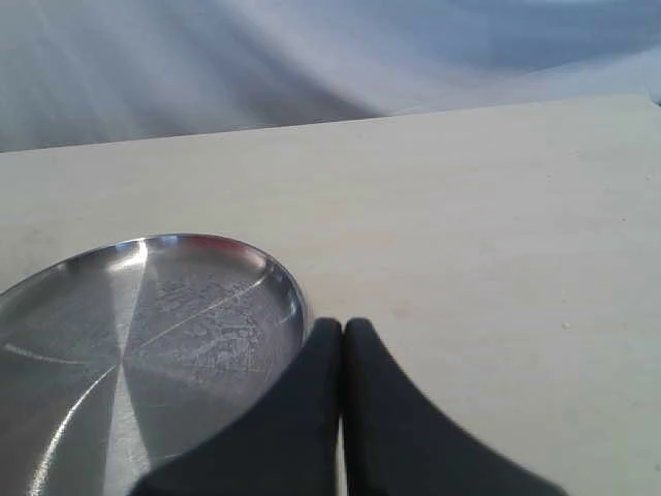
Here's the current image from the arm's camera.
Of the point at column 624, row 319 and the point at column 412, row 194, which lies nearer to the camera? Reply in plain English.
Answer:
Looking at the point at column 624, row 319 and the point at column 412, row 194, the camera sits closer to the point at column 624, row 319.
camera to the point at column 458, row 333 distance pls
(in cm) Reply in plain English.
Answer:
The distance from the camera to the point at column 458, row 333 is 35.4 centimeters.
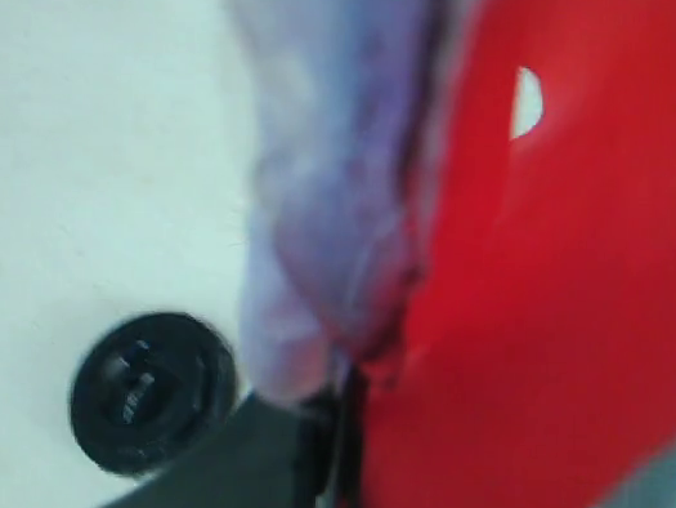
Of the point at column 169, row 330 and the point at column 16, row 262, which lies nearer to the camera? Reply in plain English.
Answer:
Looking at the point at column 169, row 330 and the point at column 16, row 262, the camera sits closer to the point at column 169, row 330.
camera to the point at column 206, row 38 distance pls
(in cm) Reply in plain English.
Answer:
The distance from the camera to the point at column 206, row 38 is 33.2 centimeters.
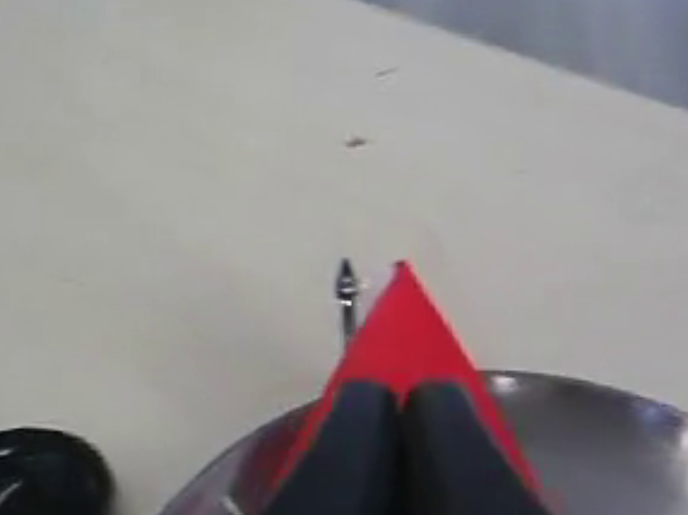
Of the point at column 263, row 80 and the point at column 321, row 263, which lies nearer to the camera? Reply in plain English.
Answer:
Looking at the point at column 263, row 80 and the point at column 321, row 263, the camera sits closer to the point at column 321, row 263.
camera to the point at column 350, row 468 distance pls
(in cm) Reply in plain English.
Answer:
The distance from the camera to the point at column 350, row 468 is 9.7 centimeters.
